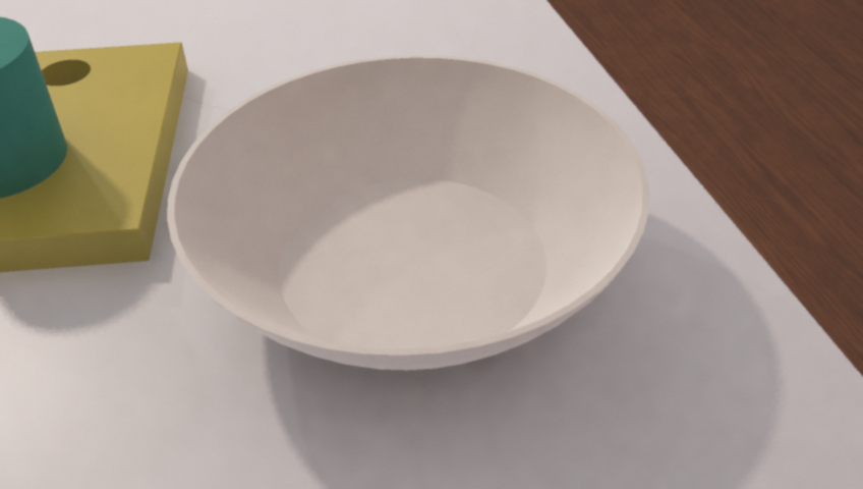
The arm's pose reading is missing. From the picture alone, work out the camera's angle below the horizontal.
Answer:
about 42 degrees
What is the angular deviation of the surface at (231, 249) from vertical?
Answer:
about 41 degrees
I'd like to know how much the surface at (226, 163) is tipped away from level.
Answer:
about 57 degrees
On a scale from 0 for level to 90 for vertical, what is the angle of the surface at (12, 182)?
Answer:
about 90 degrees
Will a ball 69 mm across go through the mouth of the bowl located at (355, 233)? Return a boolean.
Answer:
true
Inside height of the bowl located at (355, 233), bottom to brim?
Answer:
about 35 mm
